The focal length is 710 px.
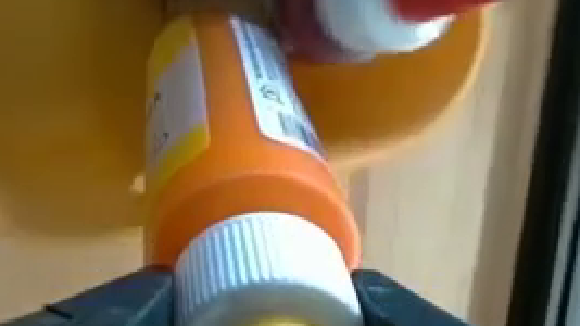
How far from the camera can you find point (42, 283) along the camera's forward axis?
0.22 m

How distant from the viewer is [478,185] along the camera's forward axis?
31.2 centimetres

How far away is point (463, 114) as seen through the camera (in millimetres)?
300

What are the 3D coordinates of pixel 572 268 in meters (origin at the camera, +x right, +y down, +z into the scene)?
(0.125, 0.048, 0.332)

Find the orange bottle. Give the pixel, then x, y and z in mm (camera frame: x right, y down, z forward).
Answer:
[233, 133], at (-9, -5, 114)

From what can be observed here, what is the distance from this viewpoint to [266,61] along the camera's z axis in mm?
141

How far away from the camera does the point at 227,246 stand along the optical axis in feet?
0.31

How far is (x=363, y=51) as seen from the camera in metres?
0.16

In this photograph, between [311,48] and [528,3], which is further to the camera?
[528,3]

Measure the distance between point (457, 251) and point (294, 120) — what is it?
0.21 m

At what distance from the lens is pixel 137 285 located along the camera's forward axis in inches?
3.59

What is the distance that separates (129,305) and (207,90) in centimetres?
5.6

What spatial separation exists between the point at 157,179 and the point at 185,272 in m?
0.02

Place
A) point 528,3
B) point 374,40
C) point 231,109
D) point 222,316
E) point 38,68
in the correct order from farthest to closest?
point 528,3, point 38,68, point 374,40, point 231,109, point 222,316

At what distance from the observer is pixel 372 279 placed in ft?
0.34

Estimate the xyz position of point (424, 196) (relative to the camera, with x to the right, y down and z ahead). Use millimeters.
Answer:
(54, 14, 297)

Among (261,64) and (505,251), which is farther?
(505,251)

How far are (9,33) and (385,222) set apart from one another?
0.533 feet

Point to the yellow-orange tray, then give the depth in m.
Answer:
(16, 46), 0.198 m
